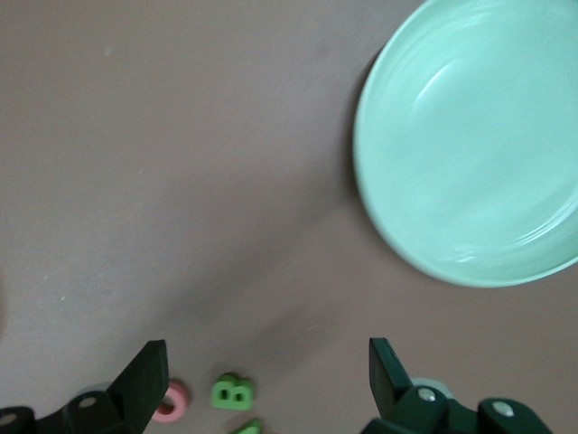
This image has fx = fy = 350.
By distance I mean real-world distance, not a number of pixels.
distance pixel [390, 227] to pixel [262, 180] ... 9.5 cm.
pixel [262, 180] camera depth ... 25.2 cm.
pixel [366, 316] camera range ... 27.2 cm.
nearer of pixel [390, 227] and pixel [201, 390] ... Pixel [390, 227].
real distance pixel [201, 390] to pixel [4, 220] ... 19.9 cm.
